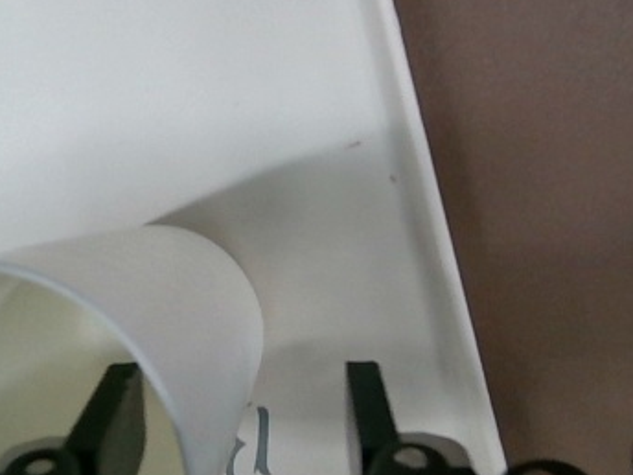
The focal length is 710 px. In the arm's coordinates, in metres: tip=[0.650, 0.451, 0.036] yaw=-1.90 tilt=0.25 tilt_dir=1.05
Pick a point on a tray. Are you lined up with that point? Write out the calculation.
Tray: at (166, 43)
Spot straight below the gripper: (241, 396)
Offset right in the image ≈ -0.032 m
Offset up in the image ≈ 0.083 m
Image right, in the arm's axes = (cos(yaw), sin(yaw)) = (cos(-1.90), sin(-1.90)) = (-0.323, -0.946)
Image up, in the arm's axes = (-sin(yaw), cos(yaw)) = (0.946, -0.323)
Move = offset right × image right + offset up × image up = -0.032 × (-0.323, -0.946) + 0.083 × (0.946, -0.323) = (0.089, 0.003) m
New position = tip + move = (0.650, 0.451) + (0.089, 0.003) = (0.739, 0.454) m
Length of the move = √(0.089² + 0.003²) = 0.089 m
Lined up (within 0.02 m)? 0.089 ≥ 0.02, so no
